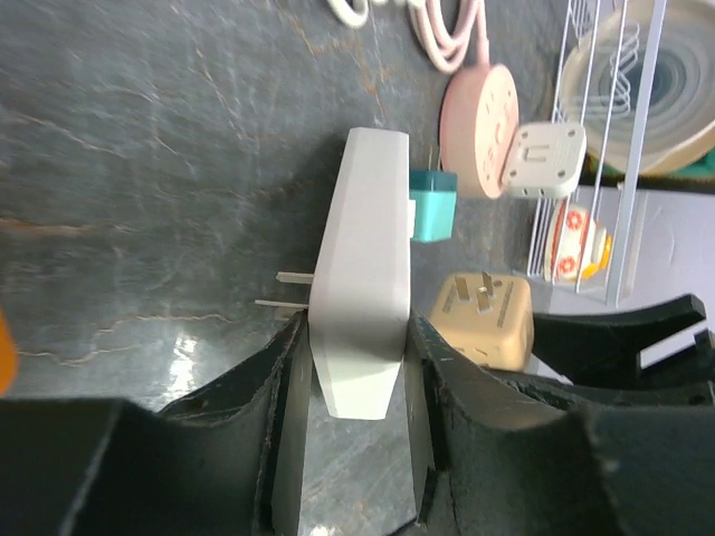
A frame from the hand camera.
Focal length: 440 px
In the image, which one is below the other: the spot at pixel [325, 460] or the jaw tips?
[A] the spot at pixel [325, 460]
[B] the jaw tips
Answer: A
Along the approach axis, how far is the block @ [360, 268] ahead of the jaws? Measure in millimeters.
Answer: 13 mm
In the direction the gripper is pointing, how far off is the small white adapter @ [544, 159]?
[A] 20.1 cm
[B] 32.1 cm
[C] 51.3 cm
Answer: A
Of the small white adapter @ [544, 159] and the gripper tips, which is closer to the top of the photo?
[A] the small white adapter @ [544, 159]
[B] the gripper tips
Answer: A
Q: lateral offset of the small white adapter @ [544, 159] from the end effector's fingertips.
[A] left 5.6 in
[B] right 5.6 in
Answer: B
